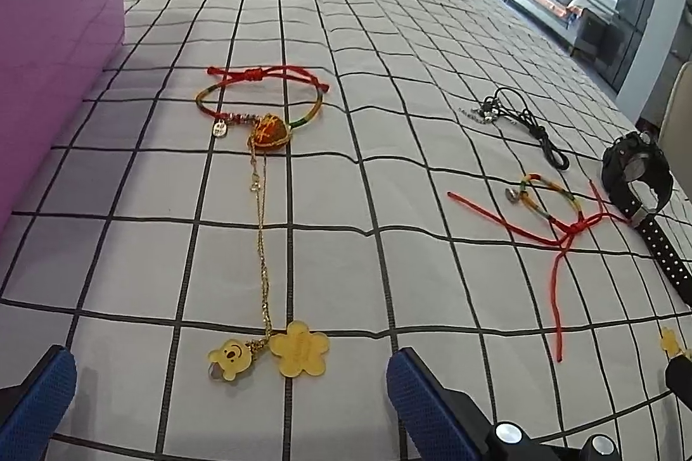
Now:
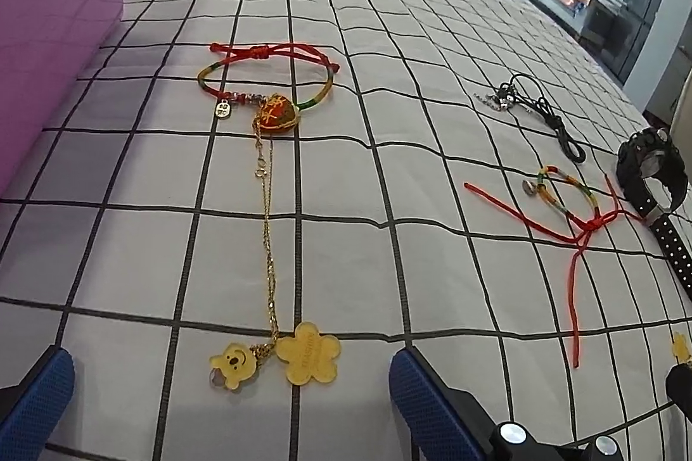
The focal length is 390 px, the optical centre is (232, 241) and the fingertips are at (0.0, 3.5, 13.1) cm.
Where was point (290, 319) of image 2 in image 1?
[282, 319]
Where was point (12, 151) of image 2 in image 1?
[23, 167]
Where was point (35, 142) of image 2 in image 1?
[44, 159]
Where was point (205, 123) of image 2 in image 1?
[203, 141]
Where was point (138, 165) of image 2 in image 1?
[141, 181]
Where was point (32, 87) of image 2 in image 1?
[41, 107]
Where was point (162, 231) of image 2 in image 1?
[164, 240]
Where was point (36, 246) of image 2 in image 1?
[46, 255]
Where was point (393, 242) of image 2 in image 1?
[378, 249]
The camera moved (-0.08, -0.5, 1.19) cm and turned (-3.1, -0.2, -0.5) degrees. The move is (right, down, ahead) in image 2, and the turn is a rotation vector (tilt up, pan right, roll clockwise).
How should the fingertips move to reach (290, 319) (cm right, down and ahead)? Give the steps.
Match in image 1: (282, 319)
Lens distortion: small
With the camera's turn undone = (282, 319) rotated by (3.1, 0.2, 0.5) degrees = (282, 298)
Shift in y = 298 - 319 = -21 px
Pixels from centre = 298 - 241 = 57 px
Depth = (focal length * move down - pixels from centre * move ahead) / shift = (390 * (-0.5) - 57 * 1.19) / (-21) = (-195 - 67.83) / (-21) = -262.83 / (-21) = 12.5 cm
Right of the camera = (x - centre x) * depth / focal length = (290 - 232) * 12.5 / 390 = 1.9 cm
Down from the camera = (y - centre y) * depth / focal length = (319 - 241) * 12.5 / 390 = 2.5 cm
From the fingertips = (right, down, depth) - fingertips = (1.9, 2.5, 12.5) - (0.0, 3.5, 13.1) = (1.9, -1.0, -0.6) cm
Between the fingers? maybe
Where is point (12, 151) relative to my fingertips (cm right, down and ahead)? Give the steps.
Match in image 1: (23, 167)
Lens distortion: too large to triangulate
Depth by eye ~ 14.8 cm
Right of the camera ~ -9.6 cm
Down from the camera ~ -3.9 cm
From the fingertips = (right, down, depth) - fingertips = (-9.6, -3.9, 14.8) - (0.0, 3.5, 13.1) = (-9.6, -7.4, 1.7) cm
Between the fingers? no
